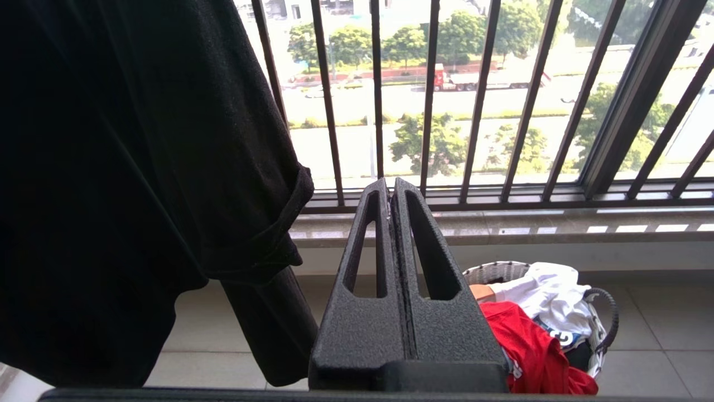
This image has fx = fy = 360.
Operator: What is the distance between the camera and the point at <678, 237>?
1) 0.494 m
2) 1.055 m
3) 2.253 m
4) 4.812 m
Robot: 2
Operator: i need the depth for the point at <392, 152>
1) 2.108 m
2) 1.048 m
Robot: 2
Operator: Along the viewing direction, how far away is the point at <305, 157>?
1) 0.576 m
2) 0.309 m
3) 2.001 m
4) 1.074 m
Robot: 4
Operator: Given the point at <307, 245> and the point at <549, 286>, return the one closer to the camera.
1) the point at <549, 286>
2) the point at <307, 245>
Robot: 1
Operator: Which is nearer to the camera, would you say: the point at <442, 119> or the point at <213, 311>?
1) the point at <213, 311>
2) the point at <442, 119>
Robot: 2
Operator: Straight-line distance, the point at <392, 152> to the point at <549, 286>?
1) 0.533 m
2) 1.130 m
Robot: 1
